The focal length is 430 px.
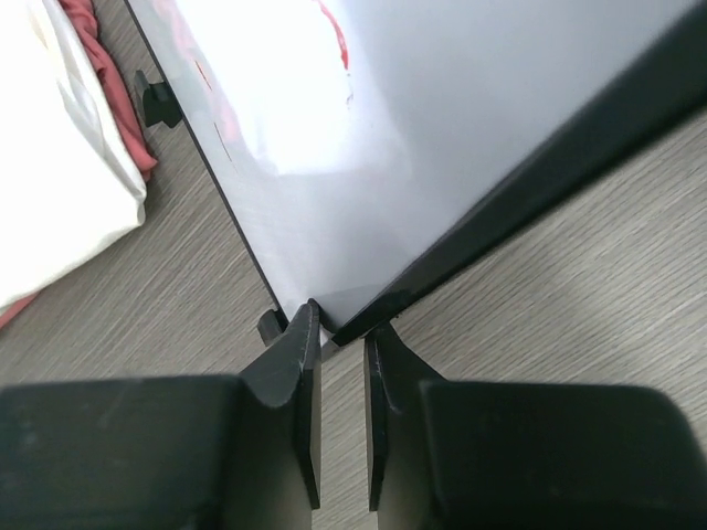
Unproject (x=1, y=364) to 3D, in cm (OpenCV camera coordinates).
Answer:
(-27.4, 7.8, 33.2)

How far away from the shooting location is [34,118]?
22.6cm

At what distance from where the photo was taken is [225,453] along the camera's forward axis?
0.040m

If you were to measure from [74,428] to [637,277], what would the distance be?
8.22 inches

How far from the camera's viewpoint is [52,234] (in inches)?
9.63

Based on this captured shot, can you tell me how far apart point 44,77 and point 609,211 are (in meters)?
0.284

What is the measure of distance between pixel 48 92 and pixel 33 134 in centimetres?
2.4

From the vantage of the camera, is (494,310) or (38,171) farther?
(38,171)

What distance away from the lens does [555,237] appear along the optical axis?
0.637 ft

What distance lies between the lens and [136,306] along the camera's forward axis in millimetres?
281

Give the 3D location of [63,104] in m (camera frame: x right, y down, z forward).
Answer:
(-0.152, -0.083, 0.223)

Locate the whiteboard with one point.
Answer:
(442,133)

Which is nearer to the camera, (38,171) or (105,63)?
(38,171)

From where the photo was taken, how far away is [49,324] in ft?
1.020

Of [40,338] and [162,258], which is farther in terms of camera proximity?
[40,338]

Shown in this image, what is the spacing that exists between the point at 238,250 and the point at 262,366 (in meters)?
0.170

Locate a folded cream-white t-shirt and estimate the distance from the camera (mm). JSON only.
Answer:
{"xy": [55, 166], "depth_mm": 231}

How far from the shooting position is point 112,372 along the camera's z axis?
293 mm

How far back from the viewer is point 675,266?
18.0cm
